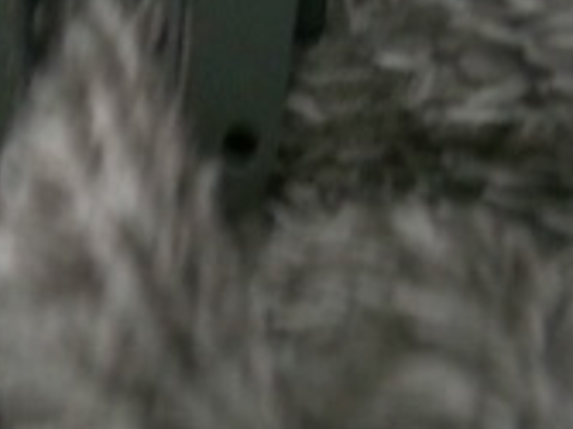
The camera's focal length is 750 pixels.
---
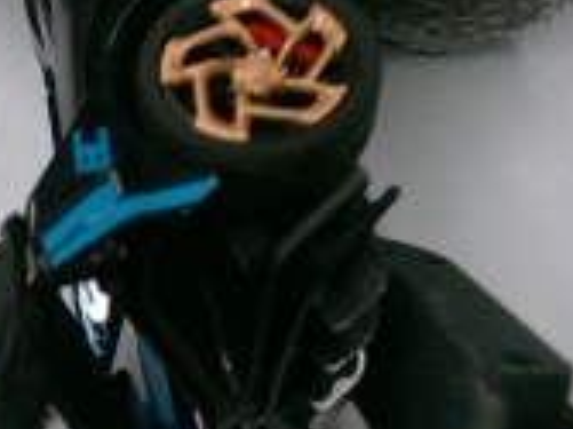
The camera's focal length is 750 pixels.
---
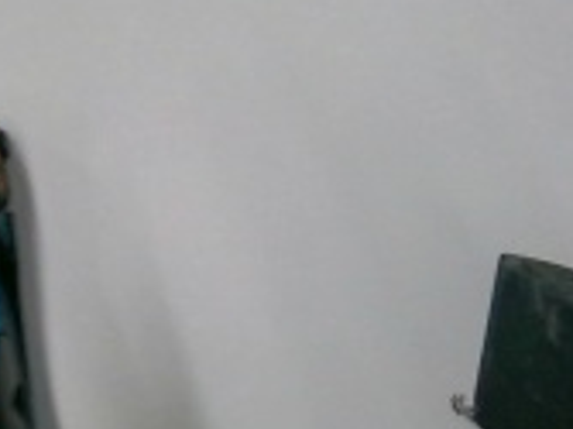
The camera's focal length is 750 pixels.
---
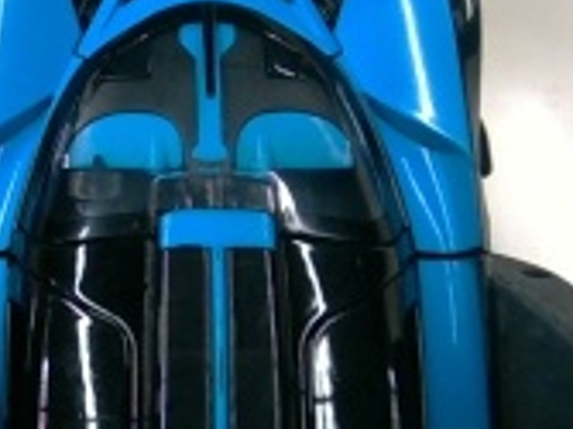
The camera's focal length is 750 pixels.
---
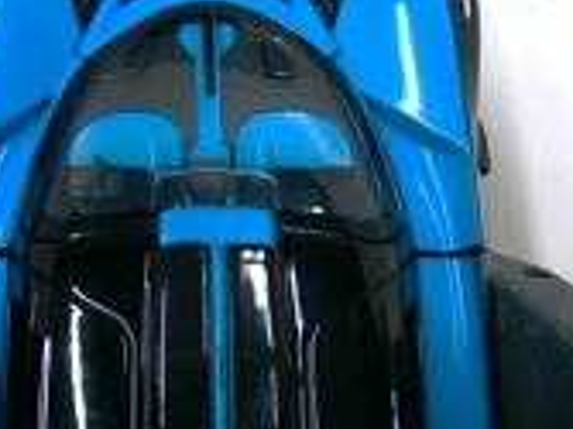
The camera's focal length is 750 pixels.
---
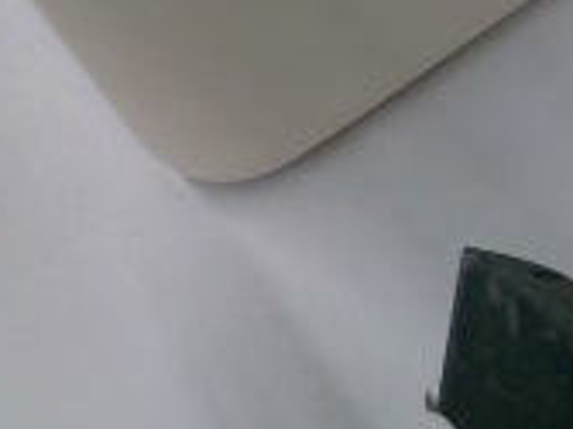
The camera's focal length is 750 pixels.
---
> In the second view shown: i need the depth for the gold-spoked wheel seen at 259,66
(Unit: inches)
3.0
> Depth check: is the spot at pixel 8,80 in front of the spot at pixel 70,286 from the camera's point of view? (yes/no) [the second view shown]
No.
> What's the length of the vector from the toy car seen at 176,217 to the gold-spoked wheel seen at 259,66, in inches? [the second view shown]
0.7
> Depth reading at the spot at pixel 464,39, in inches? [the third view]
9.1
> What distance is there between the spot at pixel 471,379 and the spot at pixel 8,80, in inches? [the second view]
4.4
